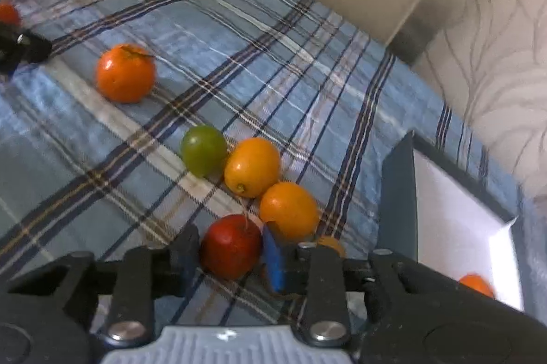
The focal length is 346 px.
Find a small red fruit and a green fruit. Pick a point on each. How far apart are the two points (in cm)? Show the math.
Small red fruit: at (232, 245), depth ≈ 15.4 cm
Green fruit: at (203, 149), depth ≈ 19.5 cm
Offset in the image plane ≈ 4.6 cm
Depth offset = 19.5 − 15.4 = 4.1 cm
Total distance = √(offset in the image plane² + depth offset²) = √(4.6² + 4.1²) = 6.2 cm
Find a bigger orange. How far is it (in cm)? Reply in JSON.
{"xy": [126, 72], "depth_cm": 20.0}
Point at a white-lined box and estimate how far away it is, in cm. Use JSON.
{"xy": [399, 197], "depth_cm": 21.8}
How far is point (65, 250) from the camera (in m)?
0.138
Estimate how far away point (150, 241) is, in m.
0.163
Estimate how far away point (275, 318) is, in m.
0.159
